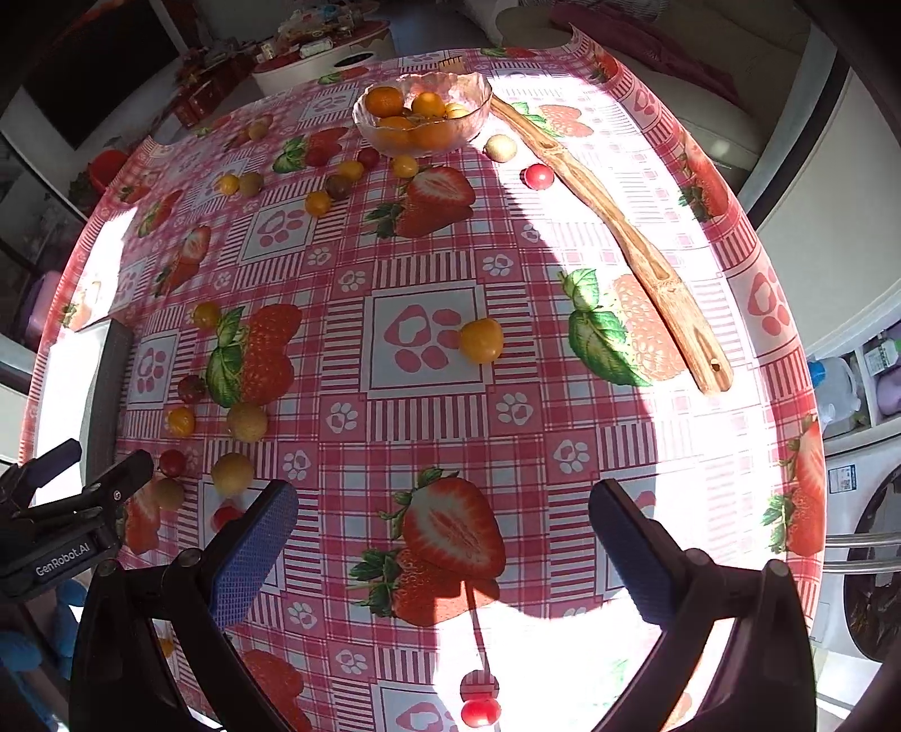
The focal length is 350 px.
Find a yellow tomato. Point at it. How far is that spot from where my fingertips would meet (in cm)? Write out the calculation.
Where the fingertips would meet: pixel (444, 479), depth ≈ 12.9 cm
Yellow tomato: pixel (481, 339), depth ≈ 17.9 cm
Ahead = object depth - fingertip depth = 17.9 - 12.9 = 5.0 cm
Right of the fingertips ≈ 1.9 cm
Down from the fingertips ≈ -6.0 cm
Distance = √(ahead² + right² + down²) = √(5.0² + 1.9² + (-6.0)²) = 8.0 cm
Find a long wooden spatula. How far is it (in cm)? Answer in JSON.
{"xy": [661, 277], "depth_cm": 18.7}
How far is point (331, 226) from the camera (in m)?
0.24
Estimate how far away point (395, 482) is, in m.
0.18
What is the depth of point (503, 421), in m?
0.18
